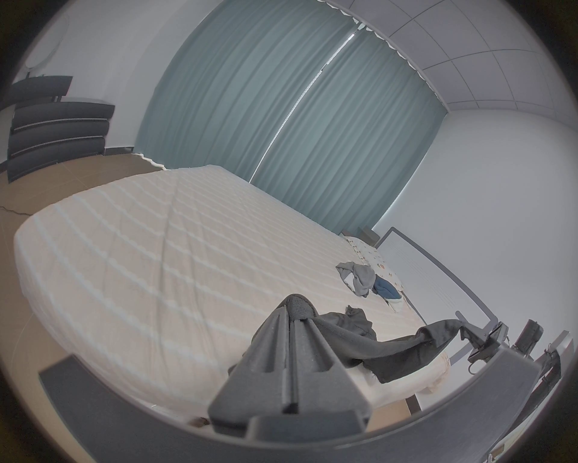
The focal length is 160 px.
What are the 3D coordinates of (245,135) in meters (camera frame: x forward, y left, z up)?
(1.416, 0.441, 0.983)

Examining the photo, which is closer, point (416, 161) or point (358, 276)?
point (358, 276)

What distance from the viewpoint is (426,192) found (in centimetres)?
138.4

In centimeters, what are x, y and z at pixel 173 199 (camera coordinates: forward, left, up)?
(50.5, 43.4, 12.0)

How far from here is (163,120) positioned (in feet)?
4.09

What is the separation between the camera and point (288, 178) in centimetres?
164.5

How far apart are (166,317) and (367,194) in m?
2.05

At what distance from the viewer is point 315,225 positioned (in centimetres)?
145.7

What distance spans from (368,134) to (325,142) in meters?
0.54

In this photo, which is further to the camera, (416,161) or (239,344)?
(416,161)

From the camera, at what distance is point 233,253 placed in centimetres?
47.6

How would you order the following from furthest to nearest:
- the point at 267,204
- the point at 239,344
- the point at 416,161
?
the point at 416,161, the point at 267,204, the point at 239,344

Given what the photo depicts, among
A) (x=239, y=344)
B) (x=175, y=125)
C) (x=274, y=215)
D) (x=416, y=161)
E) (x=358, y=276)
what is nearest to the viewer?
(x=239, y=344)

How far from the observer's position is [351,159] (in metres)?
1.58

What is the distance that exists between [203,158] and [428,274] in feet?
8.09

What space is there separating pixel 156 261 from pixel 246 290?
9.13 inches

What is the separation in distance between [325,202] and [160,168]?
205.8cm

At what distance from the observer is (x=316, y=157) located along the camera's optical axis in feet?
5.13

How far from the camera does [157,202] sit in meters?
0.43

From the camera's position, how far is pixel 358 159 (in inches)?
62.24

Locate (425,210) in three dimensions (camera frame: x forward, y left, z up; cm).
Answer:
(132.8, -147.7, 22.0)

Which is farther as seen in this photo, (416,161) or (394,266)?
(416,161)

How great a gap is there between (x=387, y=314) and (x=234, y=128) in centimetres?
198.9
